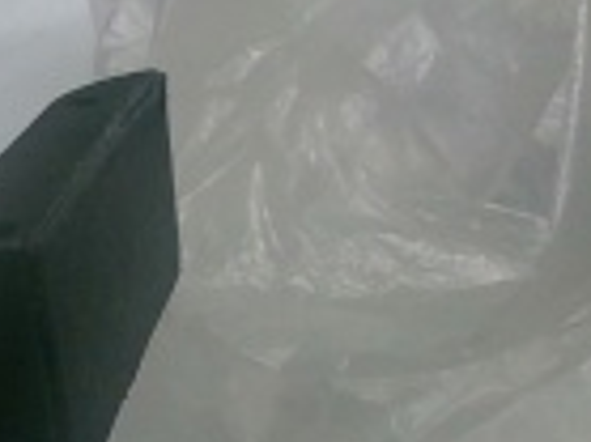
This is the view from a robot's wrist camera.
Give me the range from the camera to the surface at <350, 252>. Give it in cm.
About 18.4 centimeters.

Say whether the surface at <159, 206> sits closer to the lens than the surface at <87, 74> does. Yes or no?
yes

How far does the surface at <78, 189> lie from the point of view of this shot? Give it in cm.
The depth is 8.5 centimeters.

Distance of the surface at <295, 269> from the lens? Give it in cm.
18.3 centimeters or so.

